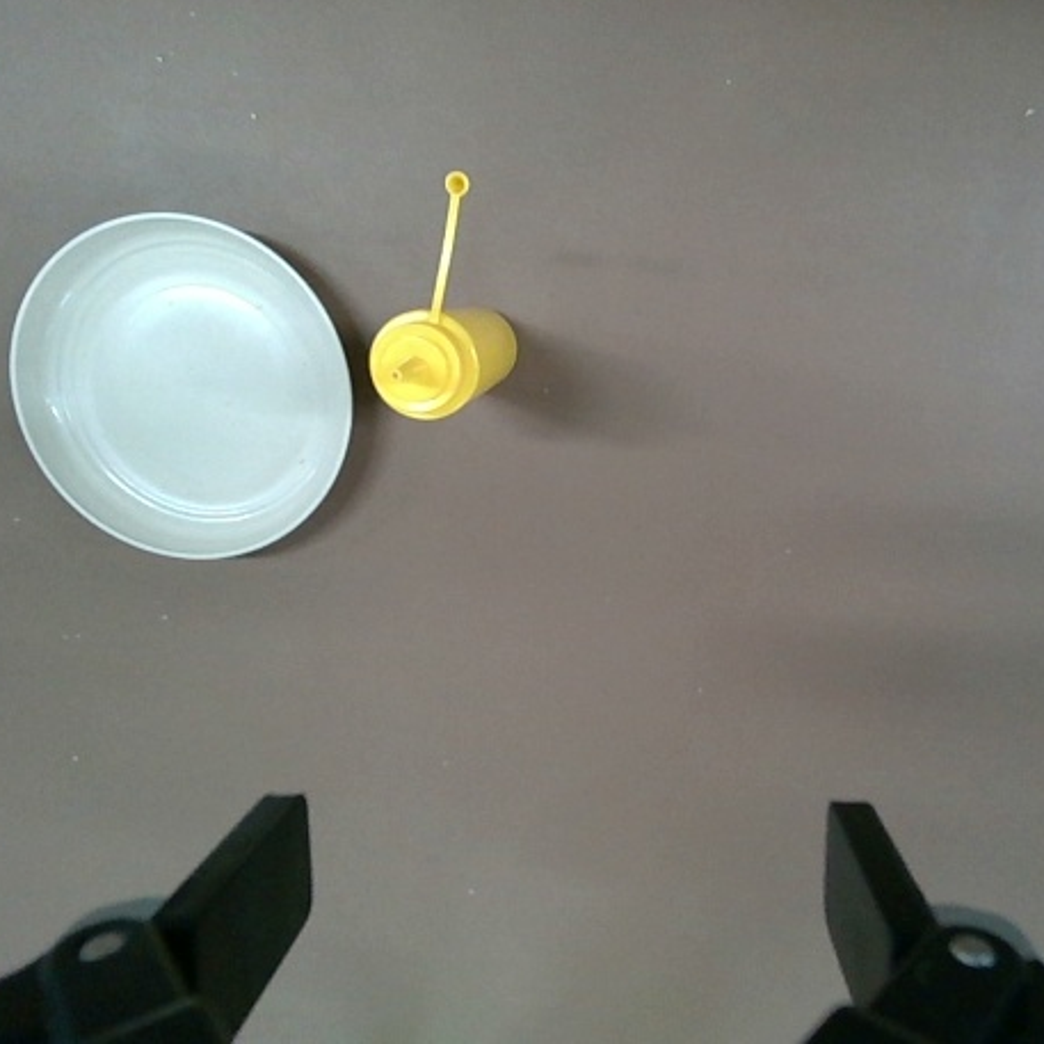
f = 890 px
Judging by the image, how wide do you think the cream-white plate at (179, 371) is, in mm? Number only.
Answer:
193
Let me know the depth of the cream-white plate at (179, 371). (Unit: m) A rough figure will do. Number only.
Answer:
0.52
